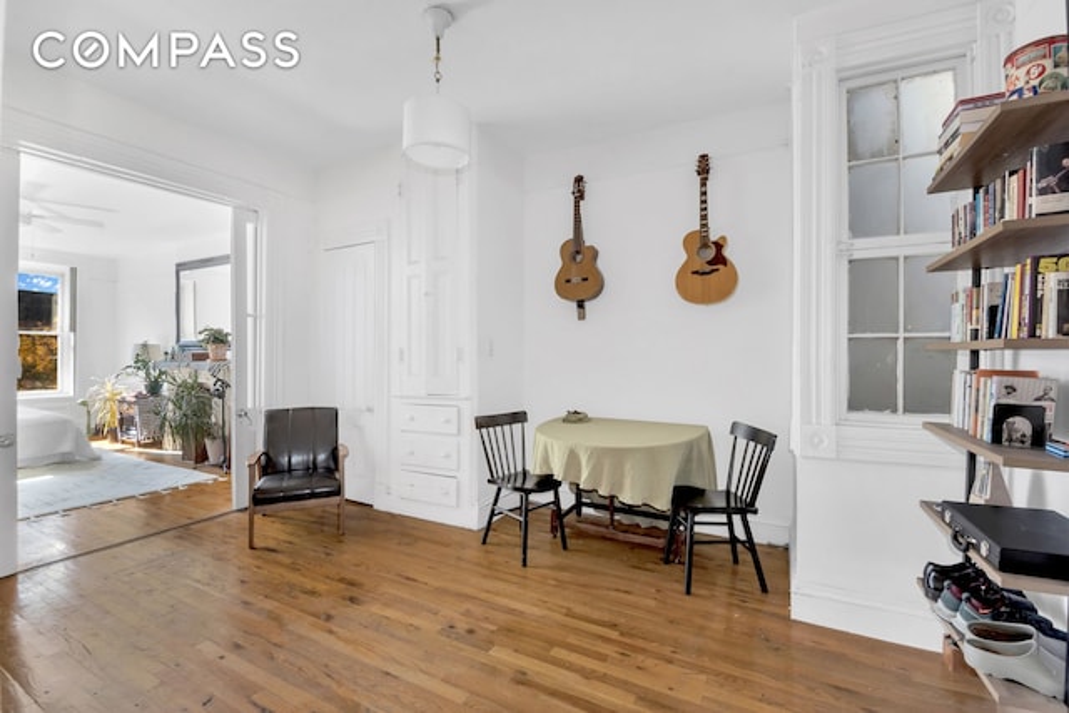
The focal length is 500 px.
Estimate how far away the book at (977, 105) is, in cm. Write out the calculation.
Edge pixels: (941, 123), (1005, 94)
True size ≈ 21.9 cm
Size in the image = √((1005 − 941)² + (123 − 94)²) = 70 px
Distance from the camera = focal length × true size / size in the image = 500 × 21.9 / 70 = 156.4 cm
